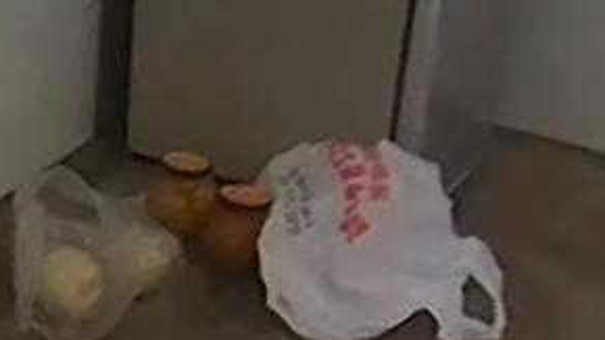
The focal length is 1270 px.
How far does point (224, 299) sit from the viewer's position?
1.94m

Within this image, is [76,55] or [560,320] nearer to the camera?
[560,320]

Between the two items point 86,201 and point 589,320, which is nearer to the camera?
point 86,201

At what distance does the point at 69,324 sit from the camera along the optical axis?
173.1cm

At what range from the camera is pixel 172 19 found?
7.434ft

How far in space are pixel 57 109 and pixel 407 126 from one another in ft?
2.01

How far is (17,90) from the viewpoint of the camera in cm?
215.0

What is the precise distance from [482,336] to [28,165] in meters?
0.83

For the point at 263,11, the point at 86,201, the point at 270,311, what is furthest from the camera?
the point at 263,11

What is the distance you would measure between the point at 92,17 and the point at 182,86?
20.6 cm

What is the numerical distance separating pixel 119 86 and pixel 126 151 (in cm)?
12.1

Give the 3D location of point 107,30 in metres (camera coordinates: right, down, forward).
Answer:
(-0.353, -0.254, 2.281)

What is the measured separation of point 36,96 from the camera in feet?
7.14

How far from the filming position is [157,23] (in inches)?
89.65

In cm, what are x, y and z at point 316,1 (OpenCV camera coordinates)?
(2.2, -28.4, 214.5)

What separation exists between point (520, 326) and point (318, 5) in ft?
2.06

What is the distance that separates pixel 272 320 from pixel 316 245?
0.436 feet

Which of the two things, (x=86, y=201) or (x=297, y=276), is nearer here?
(x=86, y=201)

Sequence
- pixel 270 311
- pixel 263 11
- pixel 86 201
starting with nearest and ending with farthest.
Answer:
1. pixel 86 201
2. pixel 270 311
3. pixel 263 11

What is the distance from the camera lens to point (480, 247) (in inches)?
73.47

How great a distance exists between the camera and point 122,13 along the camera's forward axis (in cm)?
228.3

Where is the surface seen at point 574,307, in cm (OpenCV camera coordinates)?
(42.2, 21.5, 204.3)

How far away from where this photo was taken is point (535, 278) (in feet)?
6.89
